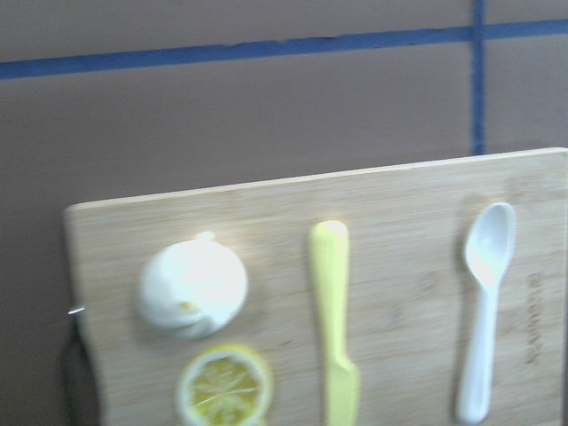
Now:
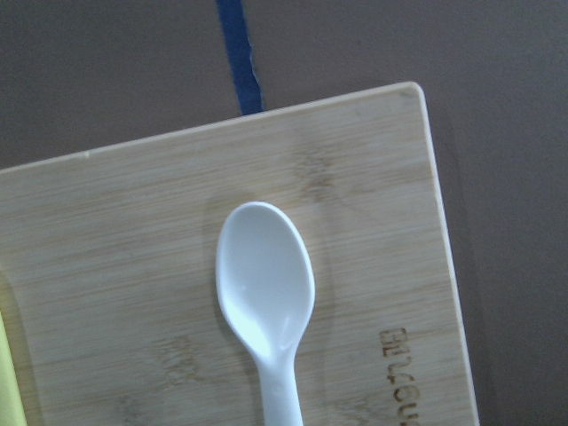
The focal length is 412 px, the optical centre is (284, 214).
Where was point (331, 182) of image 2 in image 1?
[523, 195]
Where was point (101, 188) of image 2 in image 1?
[409, 186]
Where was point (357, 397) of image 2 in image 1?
[513, 308]
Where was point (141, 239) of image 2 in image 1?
[424, 216]
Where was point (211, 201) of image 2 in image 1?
[463, 199]
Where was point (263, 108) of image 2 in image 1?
[483, 149]
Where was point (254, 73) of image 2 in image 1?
[483, 129]
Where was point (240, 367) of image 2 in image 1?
[460, 290]
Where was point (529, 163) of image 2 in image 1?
out of view
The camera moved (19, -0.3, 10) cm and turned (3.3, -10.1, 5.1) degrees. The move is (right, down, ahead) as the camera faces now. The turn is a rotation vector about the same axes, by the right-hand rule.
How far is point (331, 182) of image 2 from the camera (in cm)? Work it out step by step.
In image 1: (523, 195)
Lens distortion: small
With the camera's turn undone = (523, 195) rotated by (-3.3, 10.1, -5.1) degrees = (629, 190)
Shift in x = 629 - 331 = 298 px
Pixels from centre = 629 - 284 = 345 px
Depth = (focal length × move right - pixels from centre × move ahead) / shift = (412 × 19 - 345 × 10) / 298 = (7828 - 3450) / 298 = 4378 / 298 = 14.7 cm
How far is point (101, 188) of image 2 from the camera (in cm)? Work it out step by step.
In image 1: (409, 186)
Lens distortion: small
With the camera's turn undone = (409, 186) rotated by (-3.3, 10.1, -5.1) degrees = (491, 193)
Shift in x = 491 - 101 = 390 px
Pixels from centre = 491 - 284 = 207 px
Depth = (focal length × move right - pixels from centre × move ahead) / shift = (412 × 19 - 207 × 10) / 390 = (7828 - 2070) / 390 = 5758 / 390 = 14.8 cm
